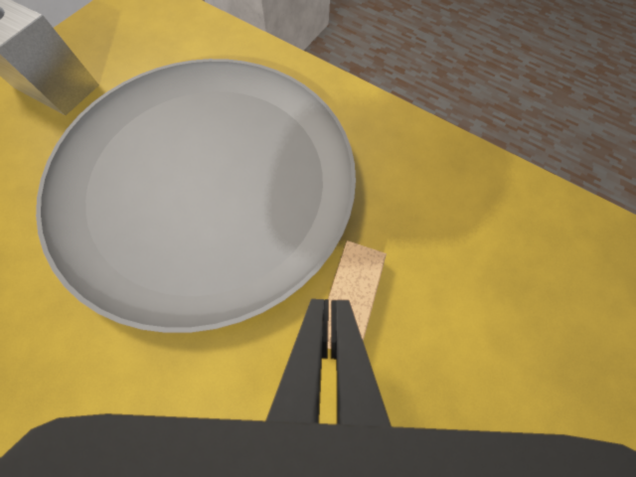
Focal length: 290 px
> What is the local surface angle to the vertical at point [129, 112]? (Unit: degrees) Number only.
69
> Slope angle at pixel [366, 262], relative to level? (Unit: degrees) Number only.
0
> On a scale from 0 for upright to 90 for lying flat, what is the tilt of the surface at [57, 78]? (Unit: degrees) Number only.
0
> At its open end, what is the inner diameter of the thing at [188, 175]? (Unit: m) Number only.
0.22
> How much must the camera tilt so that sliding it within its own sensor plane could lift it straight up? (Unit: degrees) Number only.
70
